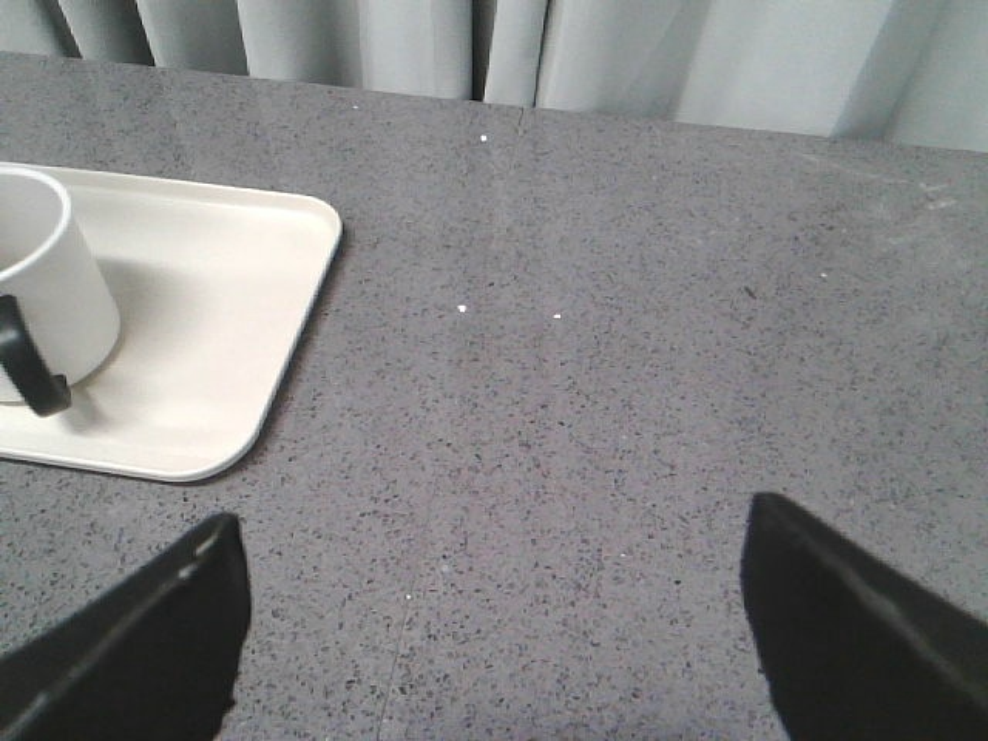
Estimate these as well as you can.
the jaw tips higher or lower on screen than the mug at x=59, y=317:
Lower.
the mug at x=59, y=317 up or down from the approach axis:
Down.
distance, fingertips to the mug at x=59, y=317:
339 millimeters.
